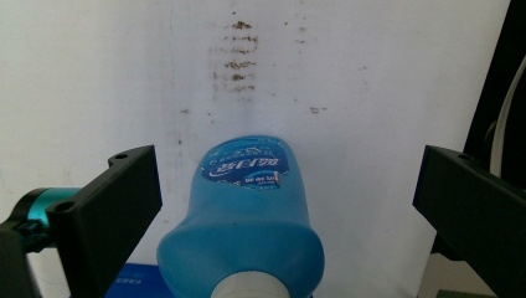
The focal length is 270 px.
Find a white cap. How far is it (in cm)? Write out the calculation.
Pixel: (248, 283)
Endpoints: (218, 284), (282, 284)
Size in pixels = 282 - 218 = 64 px
Actual size ≈ 2.5 cm
Depth = focal length × actual size / size in pixels = 270 × 2.5 / 64 = 10.5 cm
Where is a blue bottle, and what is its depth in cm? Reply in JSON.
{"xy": [242, 251], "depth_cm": 11.3}
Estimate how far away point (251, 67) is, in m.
0.251
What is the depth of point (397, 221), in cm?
30.4
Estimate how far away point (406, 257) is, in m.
0.318
